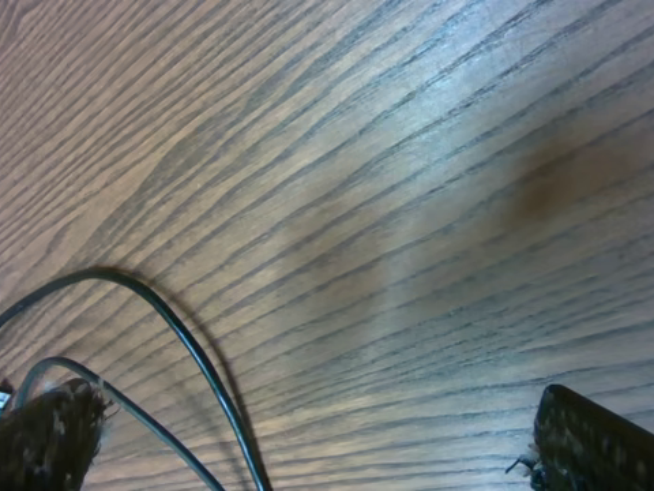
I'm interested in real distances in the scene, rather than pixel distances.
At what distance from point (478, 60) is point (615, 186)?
0.171ft

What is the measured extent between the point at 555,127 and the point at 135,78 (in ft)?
0.497

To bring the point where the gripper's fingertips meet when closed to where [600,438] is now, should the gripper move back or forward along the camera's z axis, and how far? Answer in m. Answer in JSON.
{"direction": "back", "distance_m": 0.019}

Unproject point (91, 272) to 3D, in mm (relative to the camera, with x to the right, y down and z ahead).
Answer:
(-110, 12, 205)

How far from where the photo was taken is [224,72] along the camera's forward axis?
15.8 cm

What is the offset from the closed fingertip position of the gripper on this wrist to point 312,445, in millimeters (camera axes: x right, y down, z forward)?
(-5, 50, 91)

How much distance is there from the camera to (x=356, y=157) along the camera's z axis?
14.8 centimetres

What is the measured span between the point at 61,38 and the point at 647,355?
9.55 inches

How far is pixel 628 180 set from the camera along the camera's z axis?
12.2cm

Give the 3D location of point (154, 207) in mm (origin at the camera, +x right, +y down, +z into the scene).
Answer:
(-72, -16, 185)

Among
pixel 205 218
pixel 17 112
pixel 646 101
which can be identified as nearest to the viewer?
pixel 646 101

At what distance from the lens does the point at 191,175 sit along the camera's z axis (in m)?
0.174

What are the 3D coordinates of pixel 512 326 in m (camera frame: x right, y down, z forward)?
(0.060, 0.026, 0.143)

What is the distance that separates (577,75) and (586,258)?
52 millimetres

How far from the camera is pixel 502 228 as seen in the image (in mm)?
137

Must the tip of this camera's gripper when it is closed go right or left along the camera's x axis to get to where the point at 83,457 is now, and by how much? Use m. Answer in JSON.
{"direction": "left", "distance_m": 0.048}

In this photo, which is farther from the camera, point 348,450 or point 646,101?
point 348,450

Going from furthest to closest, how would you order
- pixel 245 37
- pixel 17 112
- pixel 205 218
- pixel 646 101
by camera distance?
pixel 17 112 → pixel 205 218 → pixel 245 37 → pixel 646 101

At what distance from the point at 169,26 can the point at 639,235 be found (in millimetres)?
170

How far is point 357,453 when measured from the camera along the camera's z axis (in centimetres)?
17.9

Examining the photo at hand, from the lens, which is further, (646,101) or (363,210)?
(363,210)

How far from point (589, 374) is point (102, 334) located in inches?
8.19

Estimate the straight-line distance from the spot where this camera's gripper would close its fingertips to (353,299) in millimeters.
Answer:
69

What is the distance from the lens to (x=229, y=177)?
16.8 cm

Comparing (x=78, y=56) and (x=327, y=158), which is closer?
(x=327, y=158)

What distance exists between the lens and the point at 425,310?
153 millimetres

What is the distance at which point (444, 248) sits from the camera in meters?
0.145
